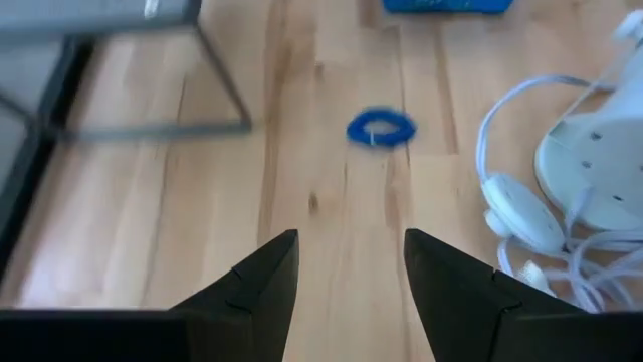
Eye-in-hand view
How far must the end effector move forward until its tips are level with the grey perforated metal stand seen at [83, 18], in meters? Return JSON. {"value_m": 0.125}
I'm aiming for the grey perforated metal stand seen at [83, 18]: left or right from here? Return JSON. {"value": "left"}
